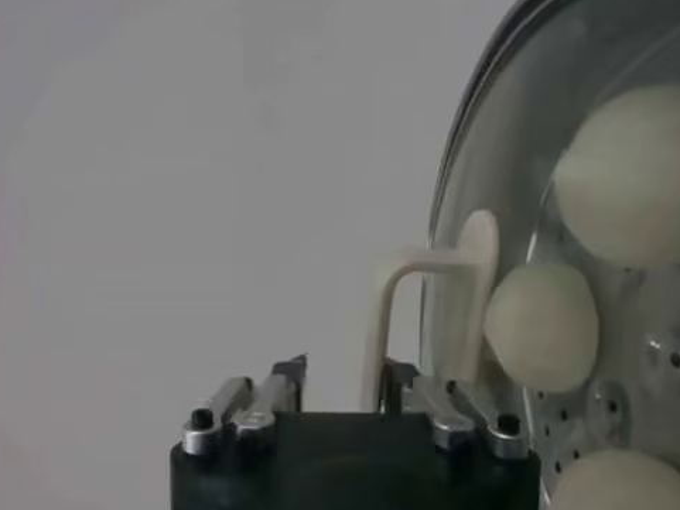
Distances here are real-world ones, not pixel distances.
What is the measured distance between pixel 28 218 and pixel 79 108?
0.432 feet

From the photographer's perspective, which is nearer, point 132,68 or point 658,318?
point 658,318

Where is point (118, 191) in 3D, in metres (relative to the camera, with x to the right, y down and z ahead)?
(-0.240, -0.069, 0.492)

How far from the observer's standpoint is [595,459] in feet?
0.64

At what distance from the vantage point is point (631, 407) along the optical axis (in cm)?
21.6

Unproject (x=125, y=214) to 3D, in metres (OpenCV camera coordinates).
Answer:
(-0.234, -0.045, 0.497)

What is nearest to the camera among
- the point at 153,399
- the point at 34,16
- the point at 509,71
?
the point at 509,71

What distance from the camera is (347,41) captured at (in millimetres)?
489

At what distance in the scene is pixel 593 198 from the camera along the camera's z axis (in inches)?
7.01

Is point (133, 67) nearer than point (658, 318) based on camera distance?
No

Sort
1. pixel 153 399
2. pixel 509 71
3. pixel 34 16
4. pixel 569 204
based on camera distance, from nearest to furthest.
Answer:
pixel 569 204 → pixel 509 71 → pixel 34 16 → pixel 153 399

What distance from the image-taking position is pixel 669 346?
199 mm

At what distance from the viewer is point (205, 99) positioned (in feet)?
1.59

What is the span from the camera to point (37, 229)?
0.49m

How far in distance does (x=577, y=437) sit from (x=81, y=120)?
1.698 feet

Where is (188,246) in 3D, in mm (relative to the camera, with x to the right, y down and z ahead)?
(-168, -9, 509)

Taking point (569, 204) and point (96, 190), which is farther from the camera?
point (96, 190)

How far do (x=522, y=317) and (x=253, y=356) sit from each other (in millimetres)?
366

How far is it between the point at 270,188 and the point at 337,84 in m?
0.13

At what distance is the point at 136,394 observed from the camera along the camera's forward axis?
534 mm

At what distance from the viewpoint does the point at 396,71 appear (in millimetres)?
499

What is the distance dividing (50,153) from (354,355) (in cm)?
40.2

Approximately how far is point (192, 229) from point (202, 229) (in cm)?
1.1
